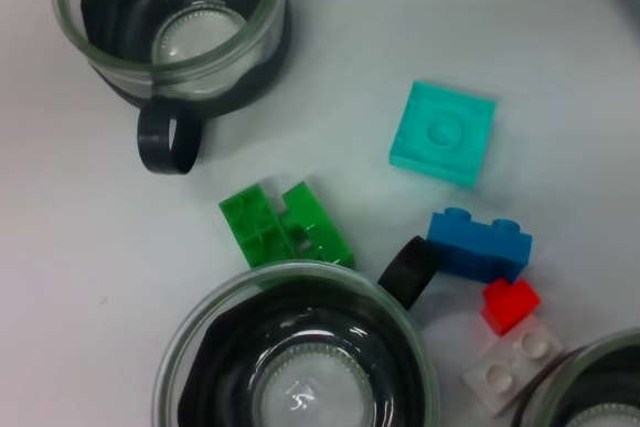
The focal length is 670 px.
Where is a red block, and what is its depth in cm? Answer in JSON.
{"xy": [511, 302], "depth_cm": 22.5}
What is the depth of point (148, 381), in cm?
22.9
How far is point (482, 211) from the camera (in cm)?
24.3
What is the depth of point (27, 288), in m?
0.240
